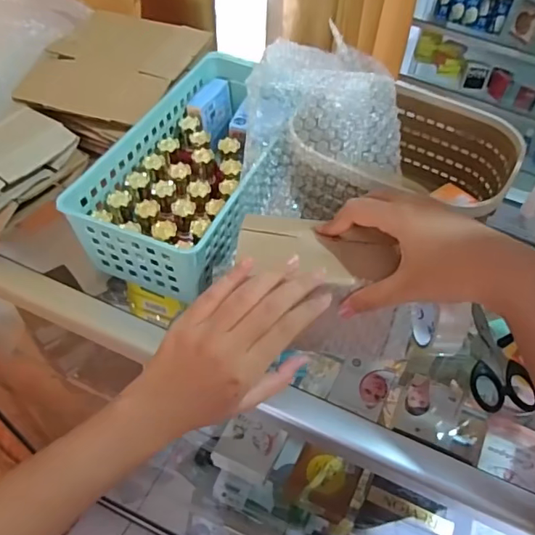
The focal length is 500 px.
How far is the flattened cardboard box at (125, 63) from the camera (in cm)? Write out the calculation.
Opposite edges: (13, 97), (212, 34)
Actual span: about 24.2 cm
Span in pixels = sqrt((212 - 13)^2 + (97 - 34)^2) = 209 px
Distance from the camera = focal length * actual span / span in pixels = 500 * 24.2 / 209 = 57.9 cm
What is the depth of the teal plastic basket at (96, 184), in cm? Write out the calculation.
Opposite edges: (73, 233), (251, 63)
Actual span: about 25.3 cm
Span in pixels = sqrt((251 - 73)^2 + (233 - 63)^2) = 246 px
Distance from the camera = focal length * actual span / span in pixels = 500 * 25.3 / 246 = 51.4 cm
